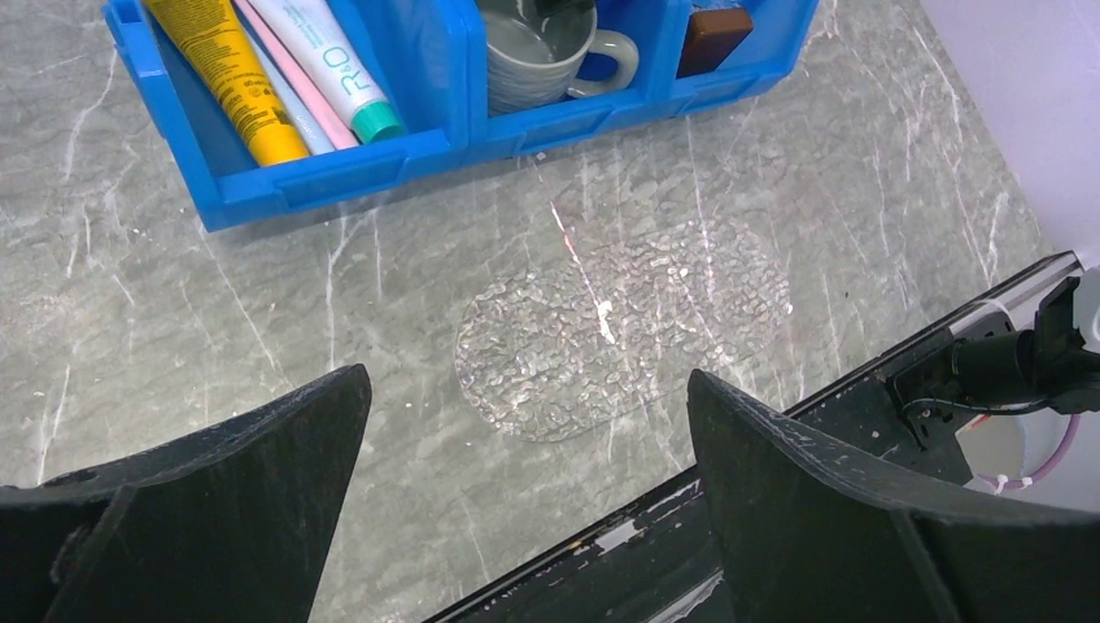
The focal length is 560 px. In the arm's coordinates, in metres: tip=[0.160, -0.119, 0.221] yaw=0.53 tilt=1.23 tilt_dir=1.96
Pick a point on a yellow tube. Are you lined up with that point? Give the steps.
Yellow tube: pixel (261, 123)
Where the gripper would land if lowered vertically: (407, 444)
Error right in the picture ≈ -0.104 m
Error up in the picture ≈ 0.175 m
Picture right, in the arm's axes = (cos(yaw), sin(yaw)) = (cos(0.53), sin(0.53)) = (0.863, 0.506)
Picture up, in the arm's axes = (-sin(yaw), cos(yaw)) = (-0.506, 0.863)
Move = error right × picture right + error up × picture up = -0.104 × (0.863, 0.506) + 0.175 × (-0.506, 0.863) = (-0.178, 0.098) m
Goal = tip + move = (0.160, -0.119) + (-0.178, 0.098) = (-0.018, -0.021) m
Length of the move = √((-0.178)² + 0.098²) = 0.203 m
Lined up (within 0.02 m)? 0.203 ≥ 0.02, so no
